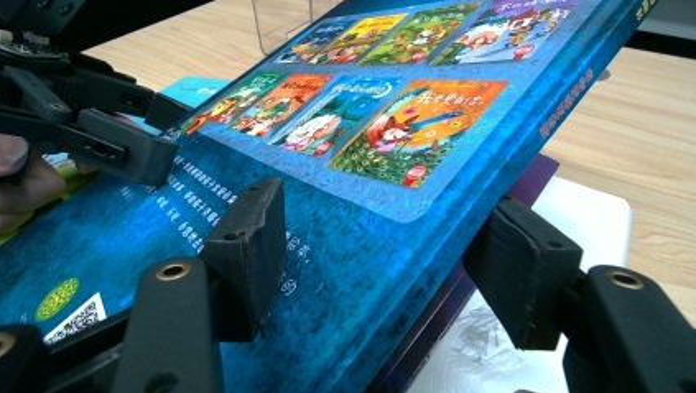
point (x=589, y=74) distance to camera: 3.8 inches
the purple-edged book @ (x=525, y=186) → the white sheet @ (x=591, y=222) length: 1.5 inches
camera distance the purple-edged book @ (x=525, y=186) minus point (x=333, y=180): 3.7 inches
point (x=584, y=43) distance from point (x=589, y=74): 0.4 inches
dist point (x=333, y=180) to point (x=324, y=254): 1.0 inches
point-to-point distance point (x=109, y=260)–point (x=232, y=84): 5.4 inches
